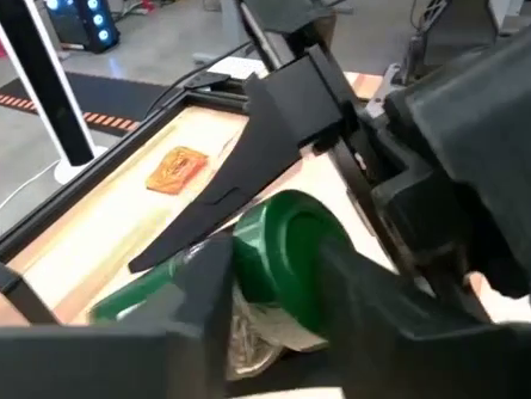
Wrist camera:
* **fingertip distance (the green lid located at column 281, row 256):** 0.7 in
